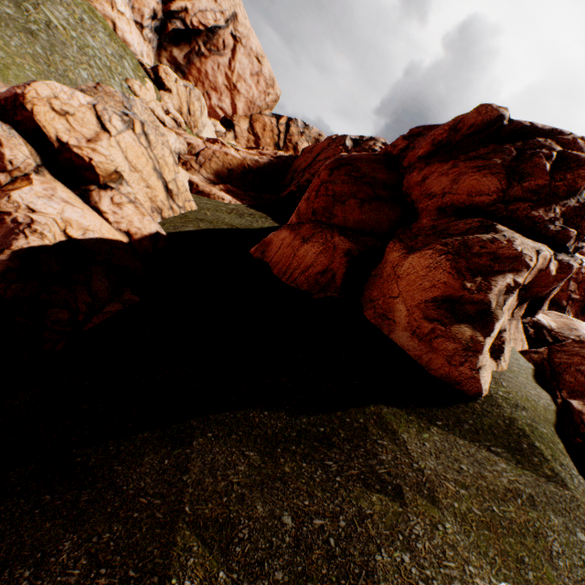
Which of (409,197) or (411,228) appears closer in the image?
(411,228)

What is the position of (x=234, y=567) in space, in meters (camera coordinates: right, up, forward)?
(-0.55, -2.59, 2.76)

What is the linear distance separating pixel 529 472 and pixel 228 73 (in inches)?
2532

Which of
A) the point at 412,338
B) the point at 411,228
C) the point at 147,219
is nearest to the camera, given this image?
the point at 412,338

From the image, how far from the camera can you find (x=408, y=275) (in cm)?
707

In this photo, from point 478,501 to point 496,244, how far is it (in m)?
4.84

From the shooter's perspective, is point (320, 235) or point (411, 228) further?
point (320, 235)

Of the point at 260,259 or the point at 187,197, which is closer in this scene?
the point at 260,259

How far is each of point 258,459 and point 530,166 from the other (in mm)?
9330

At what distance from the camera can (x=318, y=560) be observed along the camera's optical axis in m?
2.77

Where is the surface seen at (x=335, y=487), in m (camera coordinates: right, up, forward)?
(0.52, -2.32, 3.48)

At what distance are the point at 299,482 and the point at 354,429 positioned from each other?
1.23 m

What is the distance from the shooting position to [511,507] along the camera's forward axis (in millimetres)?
3393

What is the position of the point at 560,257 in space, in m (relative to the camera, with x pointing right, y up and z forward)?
(6.94, 0.91, 7.57)

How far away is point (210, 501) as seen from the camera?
133 inches

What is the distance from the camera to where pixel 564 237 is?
7449 mm

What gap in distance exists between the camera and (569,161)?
297 inches

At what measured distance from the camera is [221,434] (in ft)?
15.4

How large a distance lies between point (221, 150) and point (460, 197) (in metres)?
29.5

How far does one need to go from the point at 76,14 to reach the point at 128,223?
29.9m

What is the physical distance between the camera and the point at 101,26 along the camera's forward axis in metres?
32.4

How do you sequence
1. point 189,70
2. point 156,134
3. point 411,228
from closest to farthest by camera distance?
point 411,228 → point 156,134 → point 189,70

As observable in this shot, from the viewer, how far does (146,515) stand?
328 centimetres
